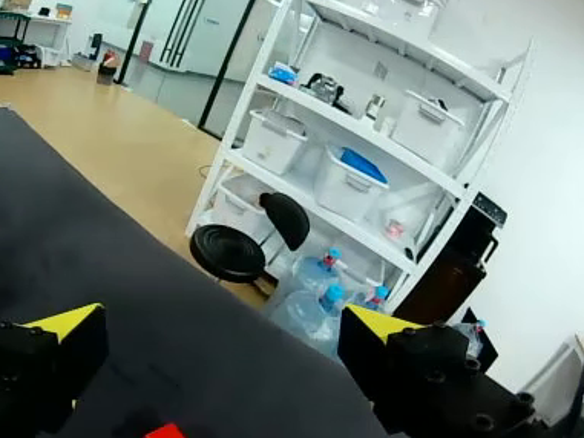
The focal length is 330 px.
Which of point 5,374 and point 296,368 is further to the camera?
point 296,368

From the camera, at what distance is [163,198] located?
2010mm

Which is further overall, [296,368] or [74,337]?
[296,368]

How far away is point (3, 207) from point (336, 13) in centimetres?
155.8

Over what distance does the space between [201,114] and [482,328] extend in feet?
11.19

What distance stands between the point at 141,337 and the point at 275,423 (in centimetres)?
18.0

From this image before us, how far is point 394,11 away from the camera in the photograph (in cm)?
118.0

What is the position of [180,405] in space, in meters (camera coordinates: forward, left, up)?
(0.276, 0.104, -0.193)

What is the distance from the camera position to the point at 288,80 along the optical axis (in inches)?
54.93

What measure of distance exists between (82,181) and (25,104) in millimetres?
2691

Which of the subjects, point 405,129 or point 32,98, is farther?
point 32,98

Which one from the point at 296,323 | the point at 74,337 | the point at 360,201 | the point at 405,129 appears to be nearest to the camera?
the point at 74,337

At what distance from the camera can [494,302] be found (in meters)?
1.73

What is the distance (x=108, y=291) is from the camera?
343 mm

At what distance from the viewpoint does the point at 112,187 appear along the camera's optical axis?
181.4 centimetres

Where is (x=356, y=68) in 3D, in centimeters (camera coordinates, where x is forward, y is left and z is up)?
(169.5, -39.7, 84.9)

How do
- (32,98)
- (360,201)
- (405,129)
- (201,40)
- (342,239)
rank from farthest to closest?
(201,40) → (32,98) → (342,239) → (360,201) → (405,129)

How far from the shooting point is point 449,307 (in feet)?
5.05

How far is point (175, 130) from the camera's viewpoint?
122.77 inches

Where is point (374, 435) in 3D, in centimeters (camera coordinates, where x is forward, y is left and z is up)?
(35.0, -12.2, -28.5)

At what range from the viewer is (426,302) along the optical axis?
5.140 ft

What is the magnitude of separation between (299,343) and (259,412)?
0.14 meters

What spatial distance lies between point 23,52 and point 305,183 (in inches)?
149.45
